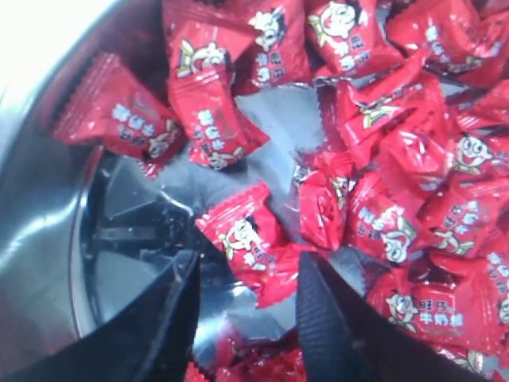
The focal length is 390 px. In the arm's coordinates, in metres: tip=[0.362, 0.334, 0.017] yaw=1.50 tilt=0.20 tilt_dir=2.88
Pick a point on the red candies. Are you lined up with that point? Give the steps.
Red candies: at (242, 239)
Where the gripper would land: (249, 258)
Gap right in the image: about -0.002 m
Gap up in the image: about 0.007 m
Image right, in the arm's axes = (cos(yaw), sin(yaw)) = (cos(1.50), sin(1.50)) = (0.071, 0.997)
Image up, in the arm's axes = (-sin(yaw), cos(yaw)) = (-0.997, 0.071)
Move = gap right * image right + gap up * image up = -0.002 * (0.071, 0.997) + 0.007 * (-0.997, 0.071) = (-0.007, -0.001) m
Goal = tip + move = (0.362, 0.334) + (-0.007, -0.001) = (0.355, 0.333) m
Length of the move = sqrt((-0.007)^2 + (-0.001)^2) = 0.007 m
Lined up (within 0.02 m)? 0.007 < 0.02, so yes
